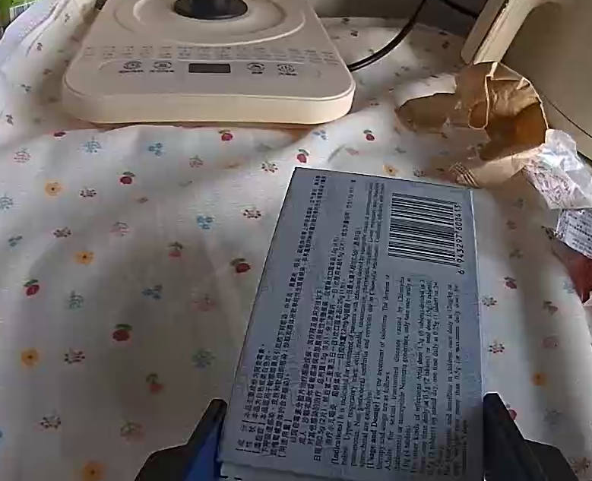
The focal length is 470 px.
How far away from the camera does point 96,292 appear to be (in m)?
0.17

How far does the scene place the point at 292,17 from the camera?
1.088ft

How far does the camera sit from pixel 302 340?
0.11 m

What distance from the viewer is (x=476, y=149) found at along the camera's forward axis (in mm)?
262

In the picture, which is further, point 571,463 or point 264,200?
point 264,200

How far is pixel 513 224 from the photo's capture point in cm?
24.4

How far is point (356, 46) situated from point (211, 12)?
119 millimetres

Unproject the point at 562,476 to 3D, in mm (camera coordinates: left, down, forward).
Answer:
(-49, 43, 68)

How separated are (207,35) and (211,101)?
0.276 ft

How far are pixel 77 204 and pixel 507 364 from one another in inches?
8.05

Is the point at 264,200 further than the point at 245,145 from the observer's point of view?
No

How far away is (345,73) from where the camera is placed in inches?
10.73

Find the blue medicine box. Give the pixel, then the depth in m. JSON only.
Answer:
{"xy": [364, 324], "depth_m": 0.115}

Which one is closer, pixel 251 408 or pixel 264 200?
pixel 251 408

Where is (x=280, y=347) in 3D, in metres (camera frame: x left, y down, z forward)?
(0.004, 0.026, 0.112)

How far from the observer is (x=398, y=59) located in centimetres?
35.9

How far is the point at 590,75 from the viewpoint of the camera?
288 millimetres
